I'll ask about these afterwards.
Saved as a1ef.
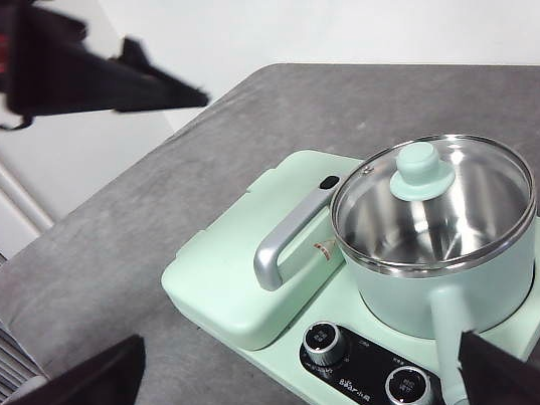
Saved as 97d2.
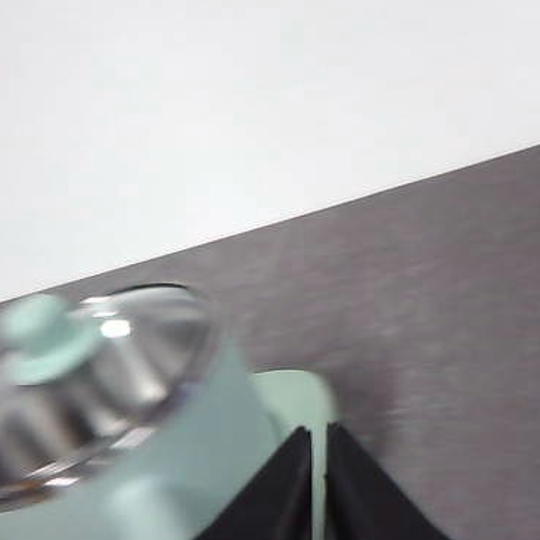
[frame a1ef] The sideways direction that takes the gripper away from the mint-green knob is left.
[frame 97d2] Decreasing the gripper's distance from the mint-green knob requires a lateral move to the left.
